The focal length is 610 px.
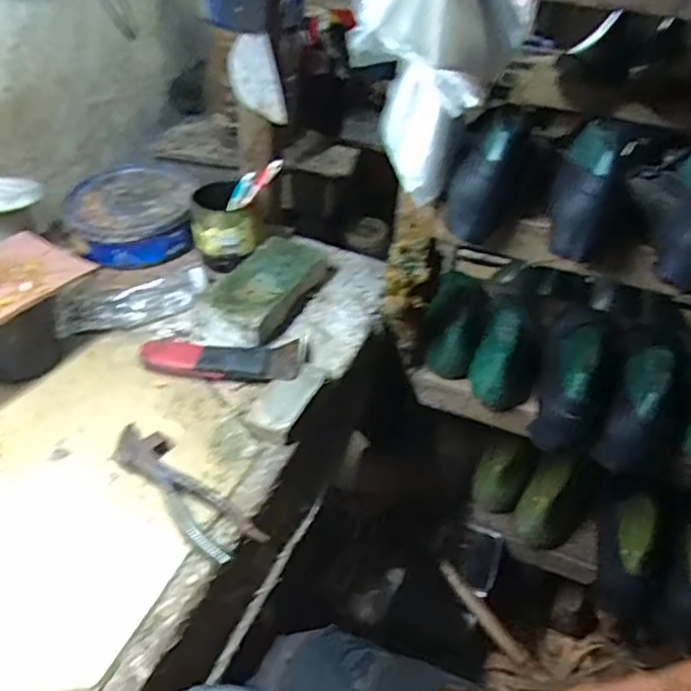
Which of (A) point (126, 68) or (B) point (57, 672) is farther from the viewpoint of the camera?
(A) point (126, 68)

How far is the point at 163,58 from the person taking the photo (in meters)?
1.219

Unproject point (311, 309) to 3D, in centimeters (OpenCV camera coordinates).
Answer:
(-4.3, -4.6, 77.8)

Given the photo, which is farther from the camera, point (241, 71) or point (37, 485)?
point (241, 71)

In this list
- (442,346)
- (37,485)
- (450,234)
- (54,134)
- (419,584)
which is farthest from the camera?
(54,134)

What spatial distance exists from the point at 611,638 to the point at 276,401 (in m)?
0.770

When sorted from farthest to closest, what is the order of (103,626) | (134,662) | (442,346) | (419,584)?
(419,584) → (442,346) → (103,626) → (134,662)

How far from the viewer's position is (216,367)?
2.194 ft

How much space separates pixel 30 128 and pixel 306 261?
0.562 meters

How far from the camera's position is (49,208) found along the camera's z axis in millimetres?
1074

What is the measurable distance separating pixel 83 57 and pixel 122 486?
81.2cm

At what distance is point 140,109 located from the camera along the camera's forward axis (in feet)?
3.839

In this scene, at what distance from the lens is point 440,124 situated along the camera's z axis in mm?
623

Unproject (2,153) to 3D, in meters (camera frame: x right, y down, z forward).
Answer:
(-0.529, -0.296, 0.945)

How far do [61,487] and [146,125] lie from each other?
853 millimetres

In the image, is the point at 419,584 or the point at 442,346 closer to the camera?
the point at 442,346

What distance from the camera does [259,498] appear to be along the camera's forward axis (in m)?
0.564

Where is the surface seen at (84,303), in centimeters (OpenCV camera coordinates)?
(-31.3, -5.0, 73.5)

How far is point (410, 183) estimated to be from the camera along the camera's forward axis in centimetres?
66.5

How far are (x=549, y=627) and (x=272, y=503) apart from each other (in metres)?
0.687

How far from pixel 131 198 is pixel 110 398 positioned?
1.181 ft

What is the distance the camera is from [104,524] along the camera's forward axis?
0.545 meters

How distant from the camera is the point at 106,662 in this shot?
1.562 feet
